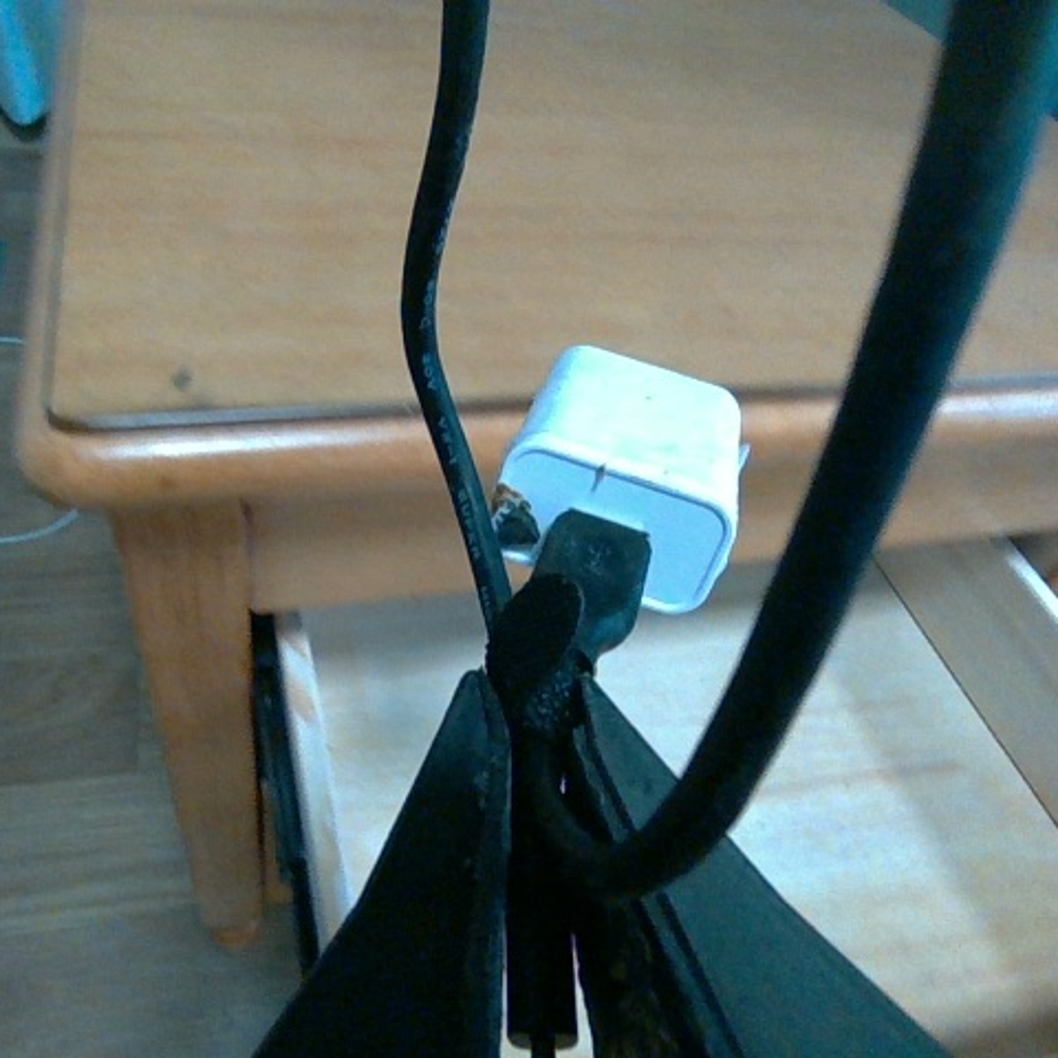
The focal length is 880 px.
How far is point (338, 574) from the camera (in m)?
0.283
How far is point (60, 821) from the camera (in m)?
0.657
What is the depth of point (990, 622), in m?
0.435
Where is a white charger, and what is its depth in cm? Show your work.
Pixel: (631, 441)
Endpoints: (513, 440), (737, 515)
Span in pixels = sqrt((737 - 513)^2 + (515 - 440)^2) = 236 px
Real span: about 3.2 cm
Distance from the camera = focal length * real span / span in pixels = 880 * 3.2 / 236 = 11.9 cm
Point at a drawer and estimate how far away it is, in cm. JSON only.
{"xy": [944, 814], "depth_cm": 41.0}
